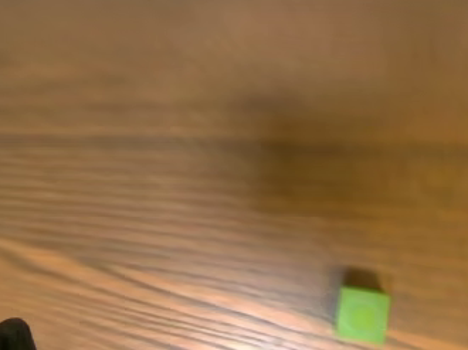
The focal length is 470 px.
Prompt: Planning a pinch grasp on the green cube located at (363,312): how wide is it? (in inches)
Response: The green cube located at (363,312) is approximately 1.1 inches in width.

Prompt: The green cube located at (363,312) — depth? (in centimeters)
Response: The green cube located at (363,312) appears at a camera distance of 26.0 centimeters.

